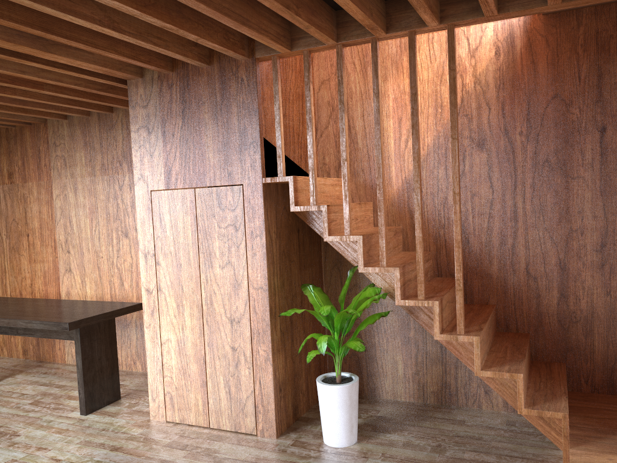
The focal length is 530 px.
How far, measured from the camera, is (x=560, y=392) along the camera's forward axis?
2.86m

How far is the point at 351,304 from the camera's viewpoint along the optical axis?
330 centimetres

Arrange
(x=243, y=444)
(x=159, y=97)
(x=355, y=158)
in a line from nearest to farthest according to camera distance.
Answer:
(x=243, y=444)
(x=159, y=97)
(x=355, y=158)

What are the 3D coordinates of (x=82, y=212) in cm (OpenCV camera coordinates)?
(-215, -20, 491)

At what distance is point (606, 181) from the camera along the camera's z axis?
318 cm

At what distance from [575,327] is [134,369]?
11.9ft

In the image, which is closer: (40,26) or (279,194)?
(40,26)

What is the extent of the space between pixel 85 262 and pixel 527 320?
150 inches

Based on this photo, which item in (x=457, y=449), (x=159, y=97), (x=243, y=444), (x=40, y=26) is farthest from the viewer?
(x=159, y=97)

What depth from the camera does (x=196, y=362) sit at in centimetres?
347

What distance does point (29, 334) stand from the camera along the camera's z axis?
4.19m

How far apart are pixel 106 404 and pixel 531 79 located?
3.70 meters

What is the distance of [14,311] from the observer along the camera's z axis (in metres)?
4.07

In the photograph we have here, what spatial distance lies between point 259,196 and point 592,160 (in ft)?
6.56

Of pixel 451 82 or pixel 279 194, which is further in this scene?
pixel 279 194

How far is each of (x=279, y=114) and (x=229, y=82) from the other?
0.38 meters

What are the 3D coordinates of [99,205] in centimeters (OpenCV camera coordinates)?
(-197, -26, 482)

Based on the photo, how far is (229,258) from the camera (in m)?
3.31

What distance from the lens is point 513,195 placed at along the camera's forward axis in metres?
3.39

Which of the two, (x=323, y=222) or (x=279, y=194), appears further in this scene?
(x=279, y=194)

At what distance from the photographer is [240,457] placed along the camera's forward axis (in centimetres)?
305

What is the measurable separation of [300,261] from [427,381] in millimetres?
1214

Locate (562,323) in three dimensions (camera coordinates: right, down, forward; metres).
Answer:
(1.53, 0.55, 3.33)
